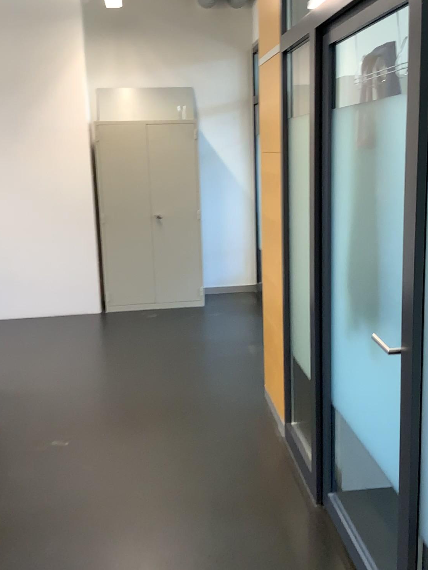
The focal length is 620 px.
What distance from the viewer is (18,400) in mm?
4078

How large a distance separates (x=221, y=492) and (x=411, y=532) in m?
1.30

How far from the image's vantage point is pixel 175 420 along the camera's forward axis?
3.75 metres

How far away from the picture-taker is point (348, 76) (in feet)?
7.37

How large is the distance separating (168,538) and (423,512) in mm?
1234

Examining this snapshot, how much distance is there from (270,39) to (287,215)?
92cm

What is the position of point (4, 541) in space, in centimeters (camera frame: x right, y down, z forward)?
(-87, 106, 265)

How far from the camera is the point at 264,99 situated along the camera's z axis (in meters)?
3.27

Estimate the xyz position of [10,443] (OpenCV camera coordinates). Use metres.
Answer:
(-1.13, 0.88, 3.50)

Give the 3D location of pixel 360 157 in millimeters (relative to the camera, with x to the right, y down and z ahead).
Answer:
(521, -455, 2166)

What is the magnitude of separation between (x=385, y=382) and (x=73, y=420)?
228 cm

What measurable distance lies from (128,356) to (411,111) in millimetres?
3725

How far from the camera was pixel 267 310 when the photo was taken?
3652 mm

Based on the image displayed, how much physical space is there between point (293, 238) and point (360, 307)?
876 millimetres

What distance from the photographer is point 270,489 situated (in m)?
2.97

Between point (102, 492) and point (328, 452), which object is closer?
point (328, 452)

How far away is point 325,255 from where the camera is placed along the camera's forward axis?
251cm

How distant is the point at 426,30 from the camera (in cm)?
148

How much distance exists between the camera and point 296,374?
10.4 feet
